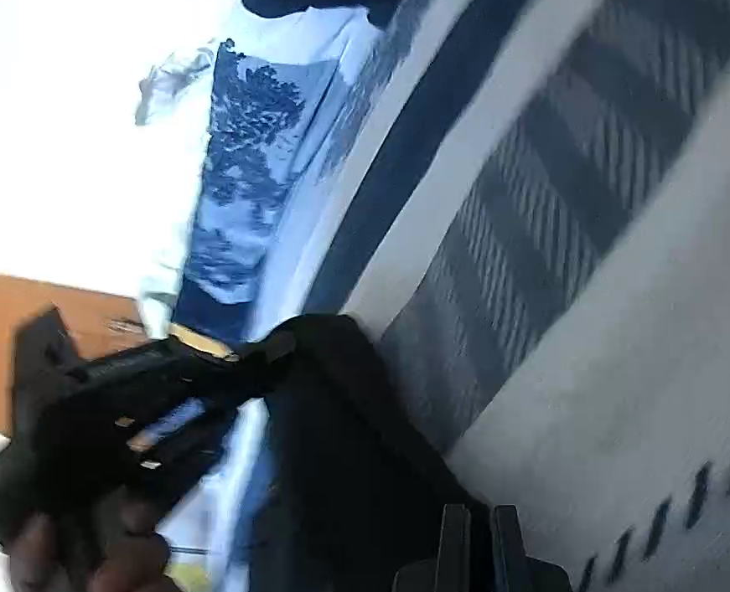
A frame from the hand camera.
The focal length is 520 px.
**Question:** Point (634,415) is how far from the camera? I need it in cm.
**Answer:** Approximately 11.3 centimetres.

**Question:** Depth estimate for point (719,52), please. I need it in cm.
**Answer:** Approximately 11.1 centimetres.

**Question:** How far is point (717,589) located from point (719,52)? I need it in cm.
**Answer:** Approximately 14.3 centimetres.

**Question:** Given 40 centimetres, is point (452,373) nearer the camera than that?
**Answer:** Yes.

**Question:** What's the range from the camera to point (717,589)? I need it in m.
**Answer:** Approximately 0.075 metres.

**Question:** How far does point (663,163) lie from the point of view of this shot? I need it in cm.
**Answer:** Approximately 12.4 centimetres.

